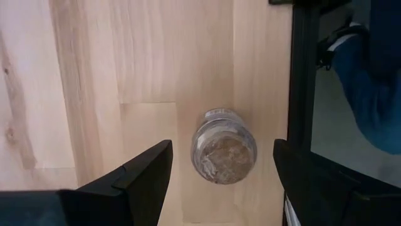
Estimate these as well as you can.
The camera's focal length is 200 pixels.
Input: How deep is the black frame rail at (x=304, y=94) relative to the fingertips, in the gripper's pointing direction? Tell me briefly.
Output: Still 2.2 inches.
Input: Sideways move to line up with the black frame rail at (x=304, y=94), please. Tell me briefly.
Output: I'd say 2.7 inches right.
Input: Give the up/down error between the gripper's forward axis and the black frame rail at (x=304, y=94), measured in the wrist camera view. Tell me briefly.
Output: Shift 0.6 inches up to line up.
